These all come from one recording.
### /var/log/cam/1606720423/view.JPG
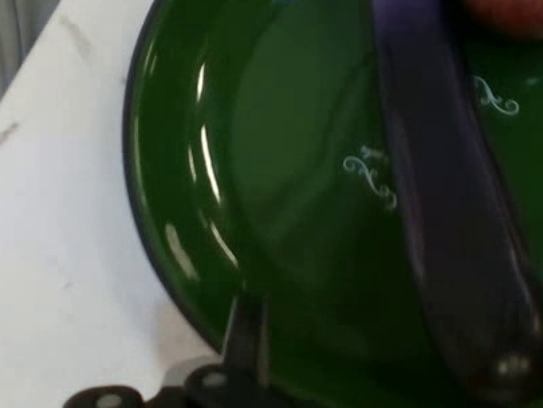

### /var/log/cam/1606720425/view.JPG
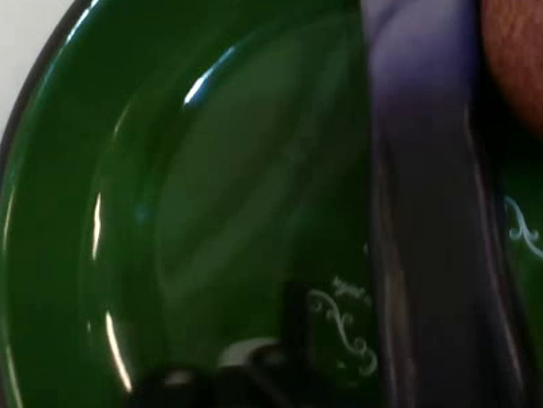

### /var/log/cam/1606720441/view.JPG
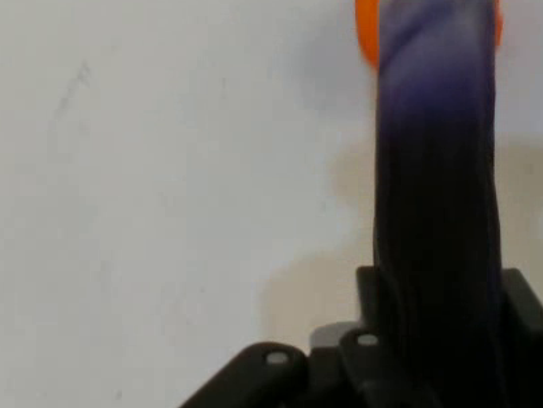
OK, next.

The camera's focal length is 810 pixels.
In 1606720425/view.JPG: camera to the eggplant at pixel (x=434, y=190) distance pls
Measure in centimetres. Roughly 20.1 centimetres from the viewpoint.
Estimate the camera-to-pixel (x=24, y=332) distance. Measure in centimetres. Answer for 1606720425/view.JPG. Close to 21.7 centimetres.
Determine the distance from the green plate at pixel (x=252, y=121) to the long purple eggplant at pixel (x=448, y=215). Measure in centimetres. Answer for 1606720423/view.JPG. ~10.1 centimetres
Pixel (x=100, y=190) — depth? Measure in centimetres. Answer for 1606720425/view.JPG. 23.5 centimetres, roughly.
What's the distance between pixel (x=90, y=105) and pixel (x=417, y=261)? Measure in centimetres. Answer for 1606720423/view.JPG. Estimated: 16.5 centimetres.
